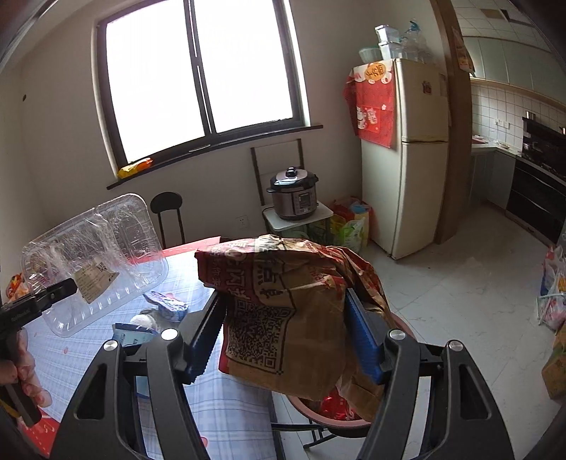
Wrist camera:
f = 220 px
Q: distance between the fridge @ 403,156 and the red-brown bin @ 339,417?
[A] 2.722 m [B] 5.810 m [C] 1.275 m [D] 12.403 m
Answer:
[C] 1.275 m
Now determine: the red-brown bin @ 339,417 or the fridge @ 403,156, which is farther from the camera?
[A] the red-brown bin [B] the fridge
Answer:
[B] the fridge
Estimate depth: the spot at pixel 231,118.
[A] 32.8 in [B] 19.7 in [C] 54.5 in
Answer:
[C] 54.5 in
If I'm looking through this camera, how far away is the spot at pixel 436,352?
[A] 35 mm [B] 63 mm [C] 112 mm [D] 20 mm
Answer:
[B] 63 mm
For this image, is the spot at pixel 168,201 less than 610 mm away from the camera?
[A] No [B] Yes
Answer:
[A] No
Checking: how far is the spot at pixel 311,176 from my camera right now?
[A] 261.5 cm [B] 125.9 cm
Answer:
[B] 125.9 cm
